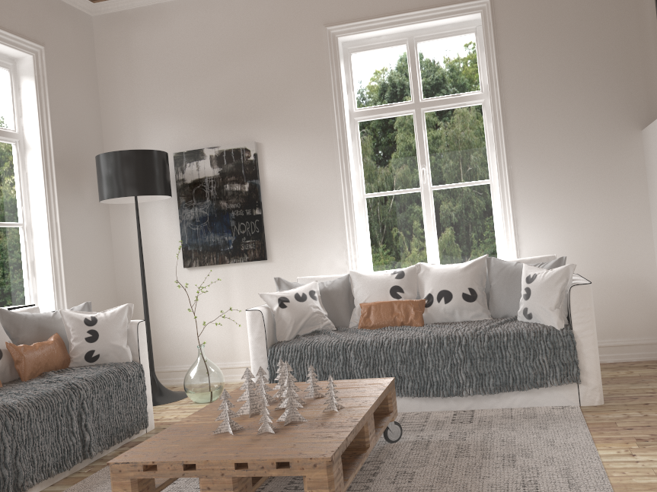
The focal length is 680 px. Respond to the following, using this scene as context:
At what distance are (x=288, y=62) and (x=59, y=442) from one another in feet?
10.3

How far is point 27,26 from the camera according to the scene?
15.5 feet

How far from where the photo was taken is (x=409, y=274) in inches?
167

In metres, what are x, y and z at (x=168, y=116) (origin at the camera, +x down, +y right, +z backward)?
(-1.02, -1.26, -5.35)

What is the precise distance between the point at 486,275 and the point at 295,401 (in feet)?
6.60

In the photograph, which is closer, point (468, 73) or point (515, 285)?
point (515, 285)

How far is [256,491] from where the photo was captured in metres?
2.72

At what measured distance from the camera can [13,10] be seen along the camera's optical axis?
182 inches

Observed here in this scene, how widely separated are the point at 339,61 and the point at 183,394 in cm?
269

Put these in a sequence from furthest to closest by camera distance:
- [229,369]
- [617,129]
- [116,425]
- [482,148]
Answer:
[229,369], [482,148], [617,129], [116,425]

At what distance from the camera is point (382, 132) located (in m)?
5.12

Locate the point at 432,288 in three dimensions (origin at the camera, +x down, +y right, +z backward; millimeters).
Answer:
(260, 631, -4104)

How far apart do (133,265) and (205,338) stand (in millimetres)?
833

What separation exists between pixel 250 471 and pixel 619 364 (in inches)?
123

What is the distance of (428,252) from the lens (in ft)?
16.5

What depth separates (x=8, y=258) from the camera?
15.3ft

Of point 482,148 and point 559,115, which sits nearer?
point 559,115

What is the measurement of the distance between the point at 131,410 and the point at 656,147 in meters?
3.45

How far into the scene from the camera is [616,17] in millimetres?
4476

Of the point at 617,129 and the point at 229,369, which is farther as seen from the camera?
the point at 229,369

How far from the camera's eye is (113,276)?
5477 mm

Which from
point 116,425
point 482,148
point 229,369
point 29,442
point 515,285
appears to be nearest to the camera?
point 29,442

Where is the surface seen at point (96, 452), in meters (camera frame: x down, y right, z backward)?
(1.01, -1.13, -3.34)
